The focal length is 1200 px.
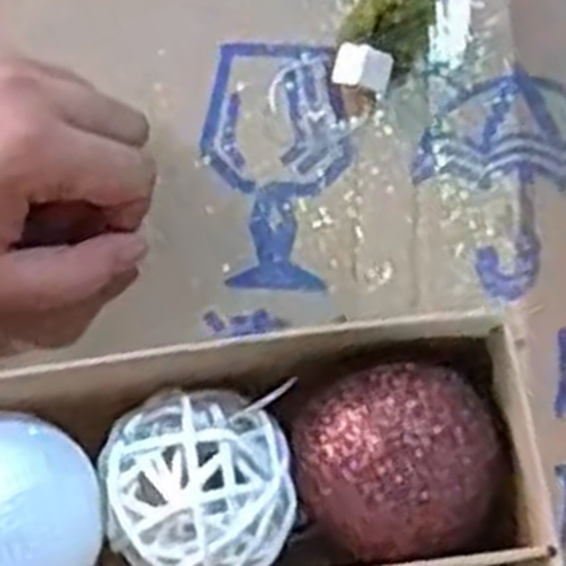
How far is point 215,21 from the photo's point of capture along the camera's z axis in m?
0.479

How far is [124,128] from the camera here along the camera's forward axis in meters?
0.432

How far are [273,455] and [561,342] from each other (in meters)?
0.265

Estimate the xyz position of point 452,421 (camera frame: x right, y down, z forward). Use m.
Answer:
(0.030, 0.024, 0.212)

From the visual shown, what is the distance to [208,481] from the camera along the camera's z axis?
0.210 m

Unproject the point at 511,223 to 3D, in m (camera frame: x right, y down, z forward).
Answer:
(0.089, -0.023, 0.475)

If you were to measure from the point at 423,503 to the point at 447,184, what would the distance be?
280 mm

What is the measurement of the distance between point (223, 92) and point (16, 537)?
296 millimetres

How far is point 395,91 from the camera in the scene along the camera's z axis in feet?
1.570

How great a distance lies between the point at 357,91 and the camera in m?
0.478

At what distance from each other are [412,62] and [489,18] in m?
0.040

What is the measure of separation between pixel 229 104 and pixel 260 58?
2.2 cm

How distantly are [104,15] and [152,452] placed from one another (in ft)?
1.003

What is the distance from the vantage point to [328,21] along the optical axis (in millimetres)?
477

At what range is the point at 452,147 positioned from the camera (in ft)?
1.570

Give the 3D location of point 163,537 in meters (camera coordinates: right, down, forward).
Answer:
(-0.021, 0.045, 0.211)

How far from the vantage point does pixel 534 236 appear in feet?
1.555

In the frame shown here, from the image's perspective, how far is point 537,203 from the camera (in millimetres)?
476
